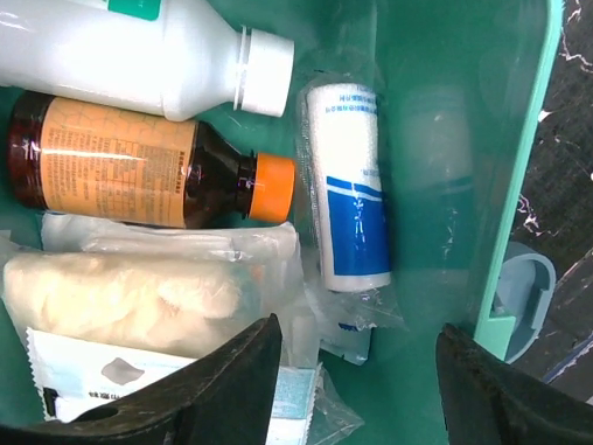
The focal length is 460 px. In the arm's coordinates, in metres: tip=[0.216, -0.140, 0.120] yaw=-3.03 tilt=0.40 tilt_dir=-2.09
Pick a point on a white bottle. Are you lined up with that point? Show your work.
White bottle: at (142, 50)
Going straight down, the gripper lands at: (331, 262)
Gap right in the image: about -0.057 m
Gap up in the image: about 0.079 m
Image right, in the arm's axes = (cos(yaw), sin(yaw)) = (cos(-3.03), sin(-3.03)) = (-0.994, -0.111)
Image up, in the arm's axes = (-sin(yaw), cos(yaw)) = (0.111, -0.994)
Move = gap right * image right + gap up * image up = -0.057 * (-0.994, -0.111) + 0.079 * (0.111, -0.994) = (0.065, -0.072) m
New position = tip + move = (0.216, -0.140) + (0.065, -0.072) = (0.281, -0.212) m
Distance to move = sqrt(0.065^2 + (-0.072)^2) = 0.097 m
Lined up (within 0.02 m)? 0.097 >= 0.02, so no
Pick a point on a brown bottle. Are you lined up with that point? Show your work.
Brown bottle: at (81, 158)
Going straight down, the gripper lands at: (331, 262)
Gap right in the image: about -0.084 m
Gap up in the image: about 0.046 m
Image right, in the arm's axes = (cos(yaw), sin(yaw)) = (cos(-3.03), sin(-3.03)) = (-0.994, -0.111)
Image up, in the arm's axes = (-sin(yaw), cos(yaw)) = (0.111, -0.994)
Move = gap right * image right + gap up * image up = -0.084 * (-0.994, -0.111) + 0.046 * (0.111, -0.994) = (0.089, -0.036) m
New position = tip + move = (0.216, -0.140) + (0.089, -0.036) = (0.305, -0.176) m
Distance to move = sqrt(0.089^2 + (-0.036)^2) = 0.096 m
Lined up (within 0.02 m)? 0.096 >= 0.02, so no
